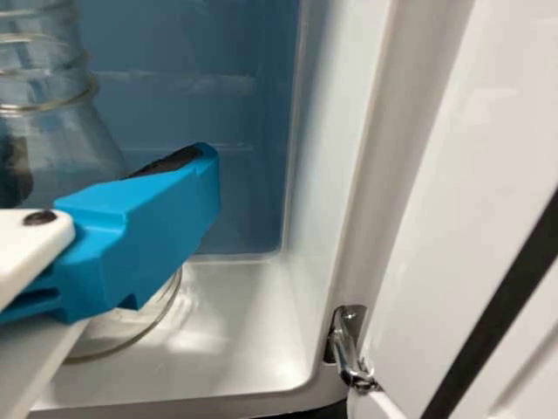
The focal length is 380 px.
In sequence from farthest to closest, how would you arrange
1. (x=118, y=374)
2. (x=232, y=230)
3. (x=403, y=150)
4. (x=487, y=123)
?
1. (x=232, y=230)
2. (x=118, y=374)
3. (x=403, y=150)
4. (x=487, y=123)

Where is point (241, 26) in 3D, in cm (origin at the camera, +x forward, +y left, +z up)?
(27.5, 2.5, 13.2)

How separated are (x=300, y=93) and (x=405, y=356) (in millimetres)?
112

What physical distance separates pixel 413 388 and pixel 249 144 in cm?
24.5

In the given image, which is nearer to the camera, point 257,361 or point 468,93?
point 468,93

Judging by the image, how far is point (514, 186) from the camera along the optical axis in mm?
75

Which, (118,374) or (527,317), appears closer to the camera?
(527,317)

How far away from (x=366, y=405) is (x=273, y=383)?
4.3 centimetres

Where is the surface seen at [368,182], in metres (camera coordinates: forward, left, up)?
(0.106, -0.026, 0.008)

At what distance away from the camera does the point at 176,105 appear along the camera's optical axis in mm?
307

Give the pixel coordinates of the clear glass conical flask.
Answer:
(48,114)

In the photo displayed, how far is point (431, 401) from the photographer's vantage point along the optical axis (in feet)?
0.36

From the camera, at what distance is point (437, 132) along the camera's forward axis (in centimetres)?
8.9

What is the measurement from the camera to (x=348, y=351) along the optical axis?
14.1cm

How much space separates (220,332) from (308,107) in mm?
113

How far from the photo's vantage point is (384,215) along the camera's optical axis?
0.11 meters

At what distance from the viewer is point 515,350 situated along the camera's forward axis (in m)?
0.08

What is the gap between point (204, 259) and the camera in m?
0.22
